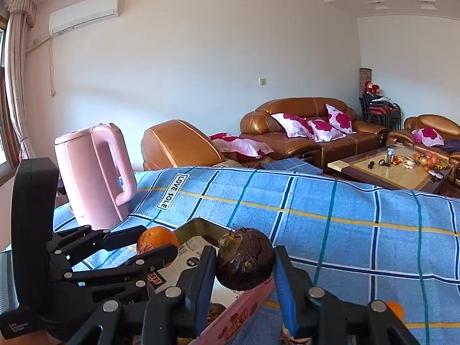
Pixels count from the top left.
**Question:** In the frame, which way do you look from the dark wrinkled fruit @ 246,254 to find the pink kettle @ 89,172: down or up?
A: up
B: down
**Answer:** A

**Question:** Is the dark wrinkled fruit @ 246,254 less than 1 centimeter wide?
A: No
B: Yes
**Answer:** A

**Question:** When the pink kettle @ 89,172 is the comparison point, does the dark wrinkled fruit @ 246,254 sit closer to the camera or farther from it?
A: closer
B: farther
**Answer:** A

